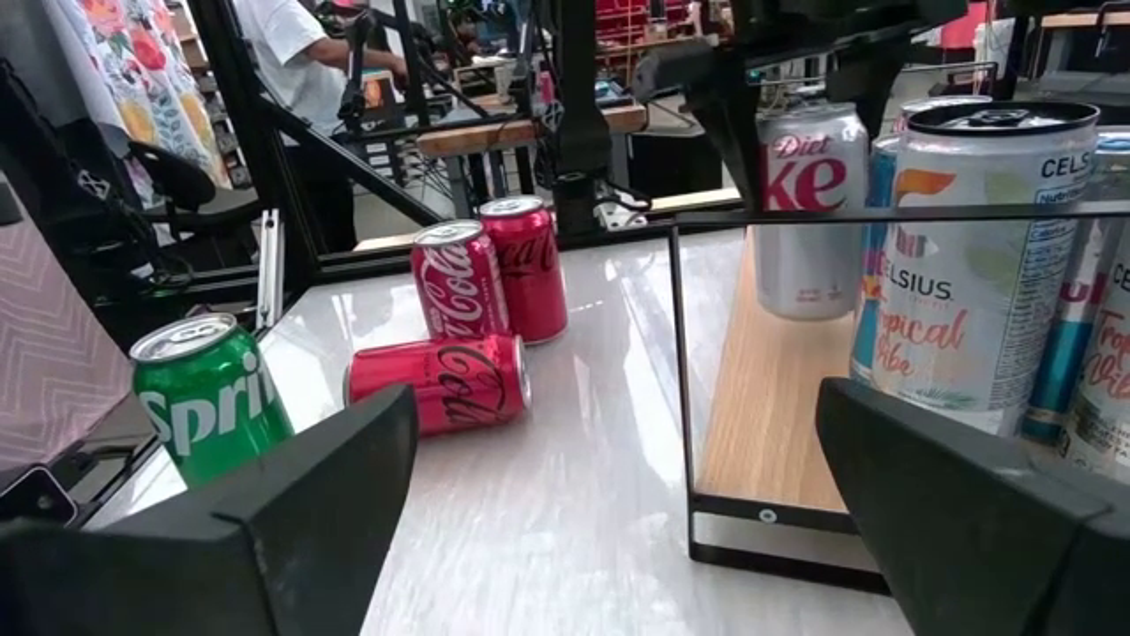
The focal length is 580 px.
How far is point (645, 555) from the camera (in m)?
0.301
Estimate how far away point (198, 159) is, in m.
3.079
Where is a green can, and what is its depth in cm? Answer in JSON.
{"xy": [205, 391], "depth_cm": 31.2}
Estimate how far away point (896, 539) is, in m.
0.085
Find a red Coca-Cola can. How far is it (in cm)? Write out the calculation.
Position in the image: (452, 248)
Edge pixels: (420, 289), (499, 273)
Span in the image = sqrt((499 - 420)^2 + (289 - 273)^2) = 81 px
True span ≈ 6.1 cm
Distance = focal length * true span / span in the image = 580 * 6.1 / 81 = 43.7 cm
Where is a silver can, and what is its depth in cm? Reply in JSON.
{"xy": [814, 138], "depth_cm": 31.2}
